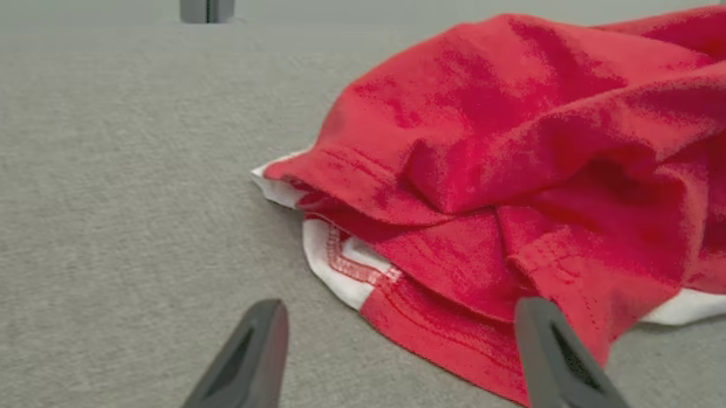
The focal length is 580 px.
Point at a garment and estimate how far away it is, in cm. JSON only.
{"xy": [580, 144], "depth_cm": 20.8}
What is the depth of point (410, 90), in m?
0.220
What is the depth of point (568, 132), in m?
0.207
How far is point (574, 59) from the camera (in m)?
0.227
